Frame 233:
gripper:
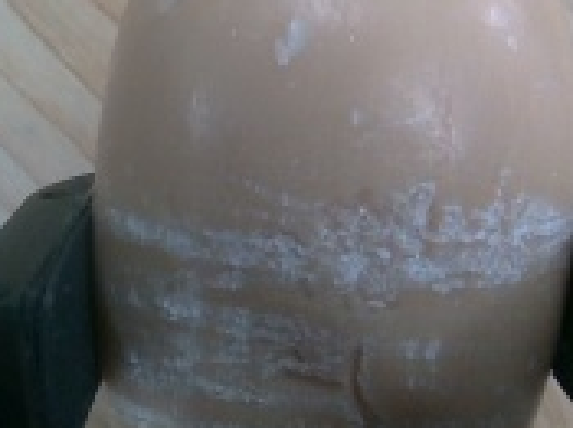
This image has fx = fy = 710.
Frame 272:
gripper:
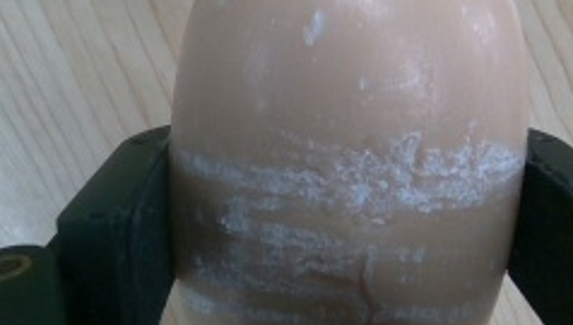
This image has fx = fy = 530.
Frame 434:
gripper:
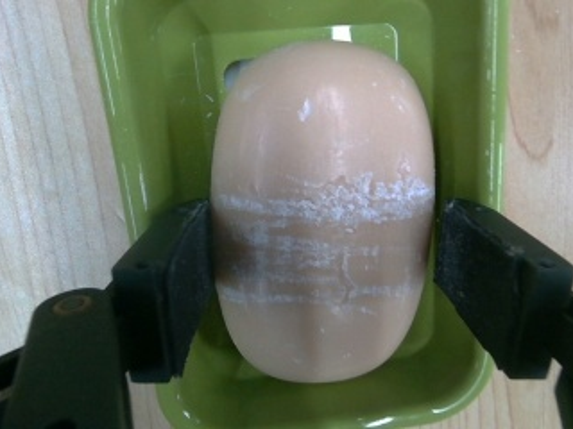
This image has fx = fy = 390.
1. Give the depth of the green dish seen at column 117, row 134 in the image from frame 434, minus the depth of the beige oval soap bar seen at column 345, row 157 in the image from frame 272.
2.4 centimeters
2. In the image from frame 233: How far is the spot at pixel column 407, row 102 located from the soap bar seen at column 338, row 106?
0.6 centimeters
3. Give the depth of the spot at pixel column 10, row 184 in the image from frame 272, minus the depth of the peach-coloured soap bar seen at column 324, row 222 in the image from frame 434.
8.7 centimeters
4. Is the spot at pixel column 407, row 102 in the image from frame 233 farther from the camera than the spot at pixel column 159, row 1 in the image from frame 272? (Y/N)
N
